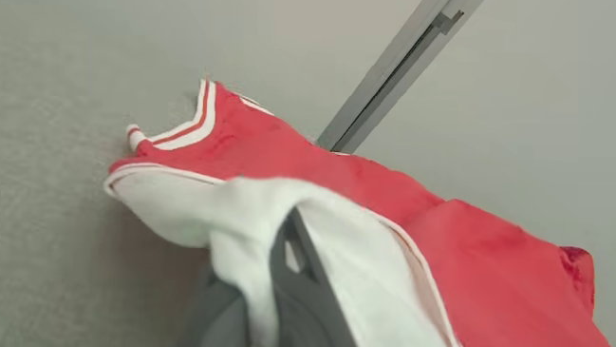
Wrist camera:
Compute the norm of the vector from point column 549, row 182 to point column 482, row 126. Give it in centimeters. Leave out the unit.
16.2
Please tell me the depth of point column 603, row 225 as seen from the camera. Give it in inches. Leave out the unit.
32.3
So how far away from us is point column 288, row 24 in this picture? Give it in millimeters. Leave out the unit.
609
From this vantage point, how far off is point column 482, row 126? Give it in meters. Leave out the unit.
0.709
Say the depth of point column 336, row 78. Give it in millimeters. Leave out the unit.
654
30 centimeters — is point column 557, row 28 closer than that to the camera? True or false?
False
